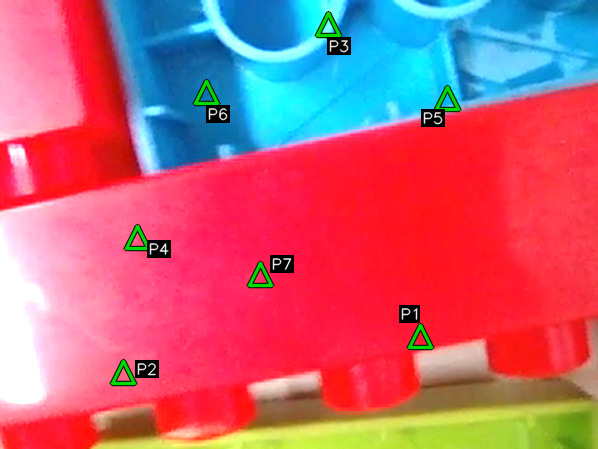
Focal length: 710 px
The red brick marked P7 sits 6.0 cm from the camera.
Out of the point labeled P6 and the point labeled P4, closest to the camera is the point labeled P4.
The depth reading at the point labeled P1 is 6.0 cm.
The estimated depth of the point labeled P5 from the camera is 7.7 cm.
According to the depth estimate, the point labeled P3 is 6.8 cm from the camera.
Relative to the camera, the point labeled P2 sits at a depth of 6.1 cm.
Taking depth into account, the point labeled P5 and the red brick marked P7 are 3.1 cm apart.
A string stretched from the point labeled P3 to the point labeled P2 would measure 3.7 cm.
